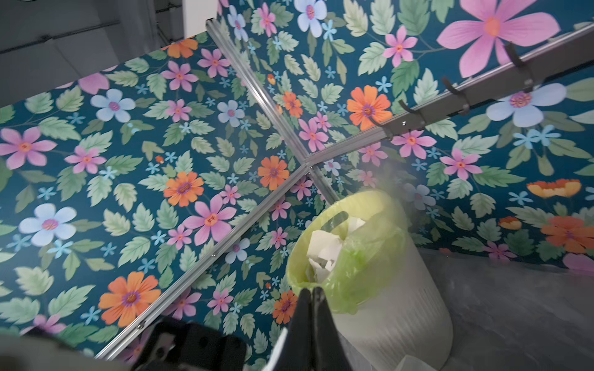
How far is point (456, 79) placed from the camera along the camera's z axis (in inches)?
14.14

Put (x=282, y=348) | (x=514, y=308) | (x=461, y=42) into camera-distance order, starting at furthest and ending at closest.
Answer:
(x=514, y=308)
(x=461, y=42)
(x=282, y=348)

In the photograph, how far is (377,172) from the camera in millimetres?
618

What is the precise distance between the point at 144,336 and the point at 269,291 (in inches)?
13.60

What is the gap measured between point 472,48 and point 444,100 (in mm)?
74

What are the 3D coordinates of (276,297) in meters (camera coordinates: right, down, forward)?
(-0.104, 0.380, 0.723)

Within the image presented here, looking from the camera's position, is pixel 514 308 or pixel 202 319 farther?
pixel 202 319

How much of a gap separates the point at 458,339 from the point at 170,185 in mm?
788

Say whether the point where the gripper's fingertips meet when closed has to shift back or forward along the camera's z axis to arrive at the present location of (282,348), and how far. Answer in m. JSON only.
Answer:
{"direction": "back", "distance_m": 0.029}

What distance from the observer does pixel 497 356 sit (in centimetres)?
37.6

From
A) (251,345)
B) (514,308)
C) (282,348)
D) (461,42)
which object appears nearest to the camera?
(282,348)

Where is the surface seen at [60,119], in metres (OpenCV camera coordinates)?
(-0.602, -0.139, 0.507)

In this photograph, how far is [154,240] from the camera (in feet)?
1.86

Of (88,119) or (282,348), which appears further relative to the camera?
(88,119)

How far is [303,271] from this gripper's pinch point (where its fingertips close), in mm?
397

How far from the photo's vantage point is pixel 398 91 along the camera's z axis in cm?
43.9

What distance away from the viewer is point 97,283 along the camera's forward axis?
1.640 ft

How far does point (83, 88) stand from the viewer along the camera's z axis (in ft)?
1.76

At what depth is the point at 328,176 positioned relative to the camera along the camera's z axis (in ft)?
2.64

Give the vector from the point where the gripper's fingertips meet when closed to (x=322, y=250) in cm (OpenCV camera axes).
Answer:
(3.6, 9.6, 37.1)

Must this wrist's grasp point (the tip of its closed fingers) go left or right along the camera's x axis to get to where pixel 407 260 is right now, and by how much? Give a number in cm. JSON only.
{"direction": "right", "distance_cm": 17.1}

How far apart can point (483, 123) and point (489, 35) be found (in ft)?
0.45

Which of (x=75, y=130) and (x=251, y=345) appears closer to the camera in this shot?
(x=75, y=130)

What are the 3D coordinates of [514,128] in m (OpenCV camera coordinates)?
(0.348, -0.082, 0.347)

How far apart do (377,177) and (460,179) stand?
8.23 inches

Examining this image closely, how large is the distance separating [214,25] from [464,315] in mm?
1018

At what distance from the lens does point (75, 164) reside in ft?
1.67
